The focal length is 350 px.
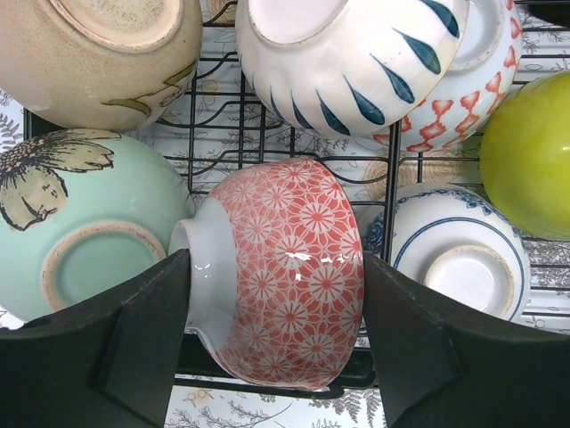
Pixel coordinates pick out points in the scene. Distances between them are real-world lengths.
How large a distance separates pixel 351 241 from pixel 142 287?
75 millimetres

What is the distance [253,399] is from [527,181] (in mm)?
250

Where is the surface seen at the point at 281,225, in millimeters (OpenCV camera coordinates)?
(1, 3, 131)

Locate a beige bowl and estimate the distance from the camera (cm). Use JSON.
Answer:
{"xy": [97, 53], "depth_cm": 15.0}

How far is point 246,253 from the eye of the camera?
5.05 inches

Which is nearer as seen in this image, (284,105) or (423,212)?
(284,105)

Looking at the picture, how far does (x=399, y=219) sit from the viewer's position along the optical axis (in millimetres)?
208

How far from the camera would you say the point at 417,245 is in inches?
7.72

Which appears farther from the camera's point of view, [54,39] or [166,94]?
[166,94]

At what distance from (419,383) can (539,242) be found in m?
0.242

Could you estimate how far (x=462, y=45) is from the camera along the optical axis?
0.597ft

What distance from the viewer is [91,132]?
0.597 ft

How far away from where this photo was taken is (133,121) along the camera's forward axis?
191 mm

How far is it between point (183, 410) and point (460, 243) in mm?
249

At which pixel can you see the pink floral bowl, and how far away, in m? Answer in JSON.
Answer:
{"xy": [285, 268], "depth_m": 0.126}

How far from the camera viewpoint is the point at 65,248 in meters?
0.149

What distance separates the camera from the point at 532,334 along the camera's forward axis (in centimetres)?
6.4

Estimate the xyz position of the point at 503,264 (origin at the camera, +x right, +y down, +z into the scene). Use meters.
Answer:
(0.119, 0.025, 0.183)

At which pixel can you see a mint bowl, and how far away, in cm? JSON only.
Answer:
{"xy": [80, 232], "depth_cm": 15.0}

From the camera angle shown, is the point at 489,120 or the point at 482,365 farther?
the point at 489,120
